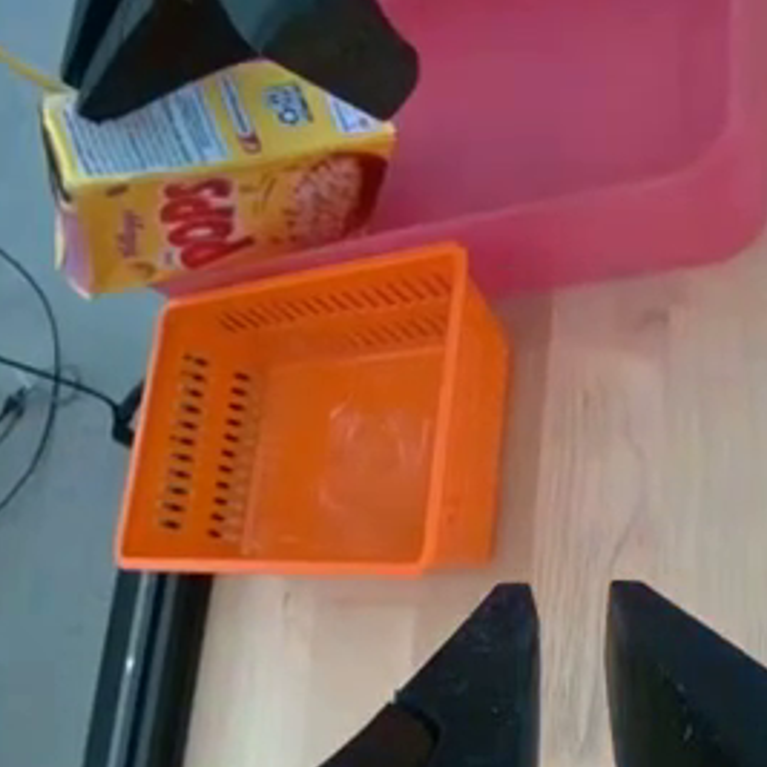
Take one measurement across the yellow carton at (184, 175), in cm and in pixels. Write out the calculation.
Physical size ≈ 11.8 cm
Endpoints: (59, 197), (390, 141)
Size in pixels = sqrt((390 - 59)^2 + (197 - 141)^2) = 336 px
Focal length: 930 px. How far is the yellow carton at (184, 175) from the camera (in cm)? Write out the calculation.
Depth = focal length * physical size / size in pixels = 930 * 11.8 / 336 = 32.7 cm
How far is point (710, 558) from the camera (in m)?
0.296
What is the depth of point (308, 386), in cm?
40.5
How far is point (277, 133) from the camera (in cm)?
33.3
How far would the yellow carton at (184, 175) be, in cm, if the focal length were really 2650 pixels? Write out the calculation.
Depth = focal length * physical size / size in pixels = 2650 * 11.8 / 336 = 93.1 cm
